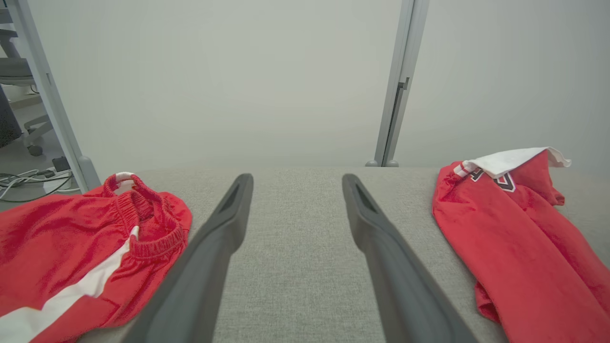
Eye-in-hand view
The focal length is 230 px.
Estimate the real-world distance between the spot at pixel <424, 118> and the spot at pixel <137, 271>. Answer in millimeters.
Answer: 764 mm.
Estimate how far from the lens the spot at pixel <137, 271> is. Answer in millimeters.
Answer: 220 mm.
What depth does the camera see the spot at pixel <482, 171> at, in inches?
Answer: 12.7 in.
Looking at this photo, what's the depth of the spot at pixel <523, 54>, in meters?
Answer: 0.615 m.
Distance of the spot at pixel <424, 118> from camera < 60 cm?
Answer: No.
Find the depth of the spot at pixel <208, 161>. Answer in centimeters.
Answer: 77.5 cm.
